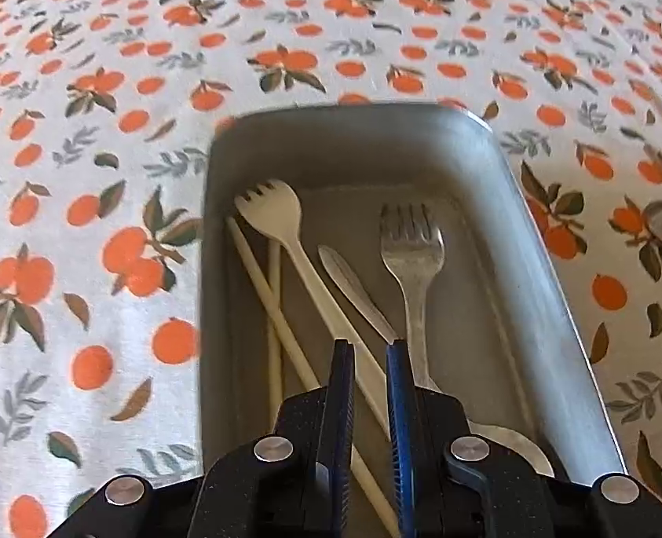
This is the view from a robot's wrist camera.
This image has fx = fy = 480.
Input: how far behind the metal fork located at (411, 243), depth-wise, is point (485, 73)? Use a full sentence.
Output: Point (485, 73) sits deeper in the scene than the metal fork located at (411, 243), by 10.5 centimeters.
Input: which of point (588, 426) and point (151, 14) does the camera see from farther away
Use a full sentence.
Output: When point (588, 426) and point (151, 14) are compared by camera distance, the farther is point (151, 14).
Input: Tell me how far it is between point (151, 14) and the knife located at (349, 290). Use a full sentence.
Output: The distance of point (151, 14) from the knife located at (349, 290) is about 32.0 centimeters.
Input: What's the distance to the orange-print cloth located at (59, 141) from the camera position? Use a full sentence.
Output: In camera coordinates, the orange-print cloth located at (59, 141) has a depth of 26.9 centimeters.
